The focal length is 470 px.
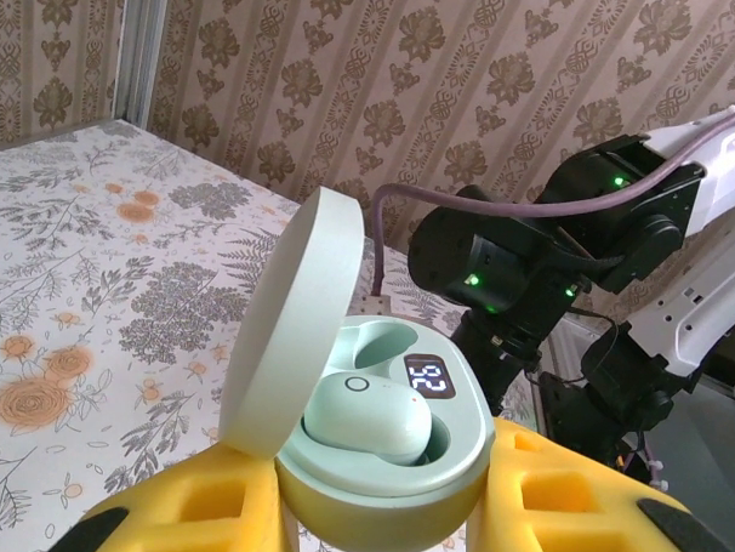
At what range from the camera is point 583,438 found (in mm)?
511

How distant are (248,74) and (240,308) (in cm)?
42.7

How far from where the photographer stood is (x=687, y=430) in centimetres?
66.0

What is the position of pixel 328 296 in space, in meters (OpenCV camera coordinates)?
(-0.006, 0.003, 0.072)

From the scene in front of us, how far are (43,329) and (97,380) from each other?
0.07 meters

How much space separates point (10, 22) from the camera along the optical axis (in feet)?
1.78

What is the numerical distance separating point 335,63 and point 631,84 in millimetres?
419

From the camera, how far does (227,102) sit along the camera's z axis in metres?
0.77

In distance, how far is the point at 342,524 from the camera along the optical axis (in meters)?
0.07

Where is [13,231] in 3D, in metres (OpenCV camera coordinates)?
(-0.348, -0.044, 0.463)

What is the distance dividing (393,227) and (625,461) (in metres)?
0.47

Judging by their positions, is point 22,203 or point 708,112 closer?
point 22,203

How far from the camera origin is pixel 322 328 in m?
0.07

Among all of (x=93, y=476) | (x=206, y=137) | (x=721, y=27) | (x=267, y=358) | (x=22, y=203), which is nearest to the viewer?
(x=267, y=358)

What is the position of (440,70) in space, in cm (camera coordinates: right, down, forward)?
(10.6, -29.6, 68.0)

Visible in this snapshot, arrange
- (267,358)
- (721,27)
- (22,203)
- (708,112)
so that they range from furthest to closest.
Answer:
(708,112), (721,27), (22,203), (267,358)

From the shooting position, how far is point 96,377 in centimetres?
37.1

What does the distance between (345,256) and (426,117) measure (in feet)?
2.25

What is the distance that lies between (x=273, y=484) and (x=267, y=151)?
2.542ft

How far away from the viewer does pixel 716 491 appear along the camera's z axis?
1.872 ft

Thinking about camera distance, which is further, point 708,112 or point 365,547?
point 708,112

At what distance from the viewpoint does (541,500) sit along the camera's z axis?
72mm

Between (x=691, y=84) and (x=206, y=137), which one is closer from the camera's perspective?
(x=691, y=84)
